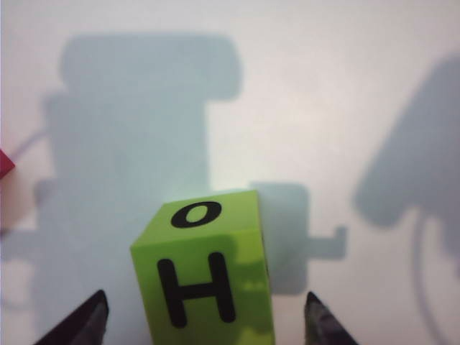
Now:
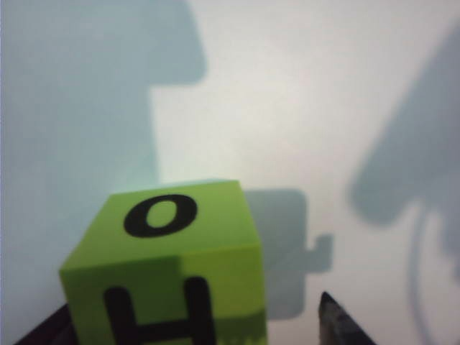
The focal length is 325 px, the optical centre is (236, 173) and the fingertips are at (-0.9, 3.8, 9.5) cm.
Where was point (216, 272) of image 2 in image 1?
[230, 248]
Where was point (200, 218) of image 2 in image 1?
[222, 215]
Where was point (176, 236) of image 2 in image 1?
[204, 227]
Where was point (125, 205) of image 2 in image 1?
[173, 209]
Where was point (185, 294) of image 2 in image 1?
[209, 264]
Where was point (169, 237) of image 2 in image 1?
[200, 227]
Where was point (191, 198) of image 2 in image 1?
[218, 203]
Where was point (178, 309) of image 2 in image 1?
[205, 275]
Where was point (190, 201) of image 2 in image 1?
[217, 205]
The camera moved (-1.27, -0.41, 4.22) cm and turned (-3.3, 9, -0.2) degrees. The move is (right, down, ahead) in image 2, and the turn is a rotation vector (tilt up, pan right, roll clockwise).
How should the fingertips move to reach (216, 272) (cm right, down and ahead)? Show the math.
Same point in image 1: (230, 248)
Lens distortion: small
Without the rotation = (230, 248) rotated by (3.3, -9, 0.2) degrees = (178, 229)
Parallax in y = 229 - 272 = -43 px
Pixels from centre = 229 - 173 = 56 px
Depth = (focal length * move down - pixels from centre * move ahead) / parallax = (325 * (-0.41) - 56 * 4.22) / (-43) = (-133.25 - 236.32) / (-43) = -369.57 / (-43) = 8.6 cm
Right of the camera = (x - centre x) * depth / focal length = (216 - 236) * 8.6 / 325 = -0.5 cm
Down from the camera = (y - centre y) * depth / focal length = (272 - 173) * 8.6 / 325 = 2.6 cm
Offset = (right, down, depth) - fingertips = (-0.5, 2.6, 8.6) - (-0.9, 3.8, 9.5) = (0.4, -1.2, -0.9) cm
Between the fingers? maybe
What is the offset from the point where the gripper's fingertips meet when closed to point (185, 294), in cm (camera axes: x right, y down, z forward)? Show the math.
Same point in image 1: (209, 264)
Lens distortion: small
Without the rotation = (209, 264) rotated by (3.3, -9, 0.2) degrees = (157, 246)
Parallax in y = 246 - 294 = -48 px
Pixels from centre = 246 - 173 = 73 px
Depth = (focal length * move down - pixels from centre * move ahead) / parallax = (325 * (-0.41) - 73 * 4.22) / (-48) = (-133.25 - 308.06) / (-48) = -441.31 / (-48) = 9.2 cm
Right of the camera = (x - centre x) * depth / focal length = (185 - 236) * 9.2 / 325 = -1.4 cm
Down from the camera = (y - centre y) * depth / focal length = (294 - 173) * 9.2 / 325 = 3.4 cm
Offset = (right, down, depth) - fingertips = (-1.4, 3.4, 9.2) - (-0.9, 3.8, 9.5) = (-0.5, -0.4, -0.3) cm
Between the fingers? yes
